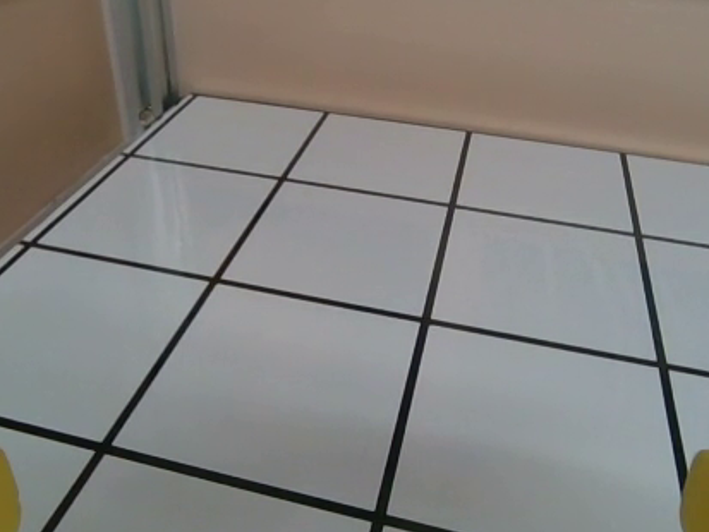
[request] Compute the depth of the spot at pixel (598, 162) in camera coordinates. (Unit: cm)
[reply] approx. 43.0 cm
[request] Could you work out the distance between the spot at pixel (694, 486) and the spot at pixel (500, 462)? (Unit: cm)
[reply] approx. 15.5 cm
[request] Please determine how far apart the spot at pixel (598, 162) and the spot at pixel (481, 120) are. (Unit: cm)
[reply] approx. 9.6 cm
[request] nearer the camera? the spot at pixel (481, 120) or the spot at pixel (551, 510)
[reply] the spot at pixel (551, 510)
